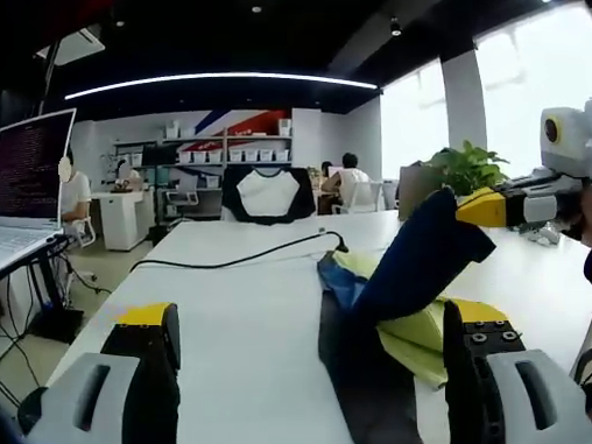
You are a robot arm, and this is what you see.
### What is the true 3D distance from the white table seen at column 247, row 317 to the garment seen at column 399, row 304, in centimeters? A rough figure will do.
Estimated: 22 centimeters.

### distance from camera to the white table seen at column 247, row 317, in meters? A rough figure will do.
Close to 0.35 meters.

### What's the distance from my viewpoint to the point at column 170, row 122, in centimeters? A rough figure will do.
Roughly 443 centimeters from the viewpoint.

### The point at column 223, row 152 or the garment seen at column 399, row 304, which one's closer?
That's the garment seen at column 399, row 304.

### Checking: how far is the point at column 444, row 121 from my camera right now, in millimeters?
About 2640 millimeters.

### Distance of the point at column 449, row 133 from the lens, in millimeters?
I'd estimate 2536 millimeters.

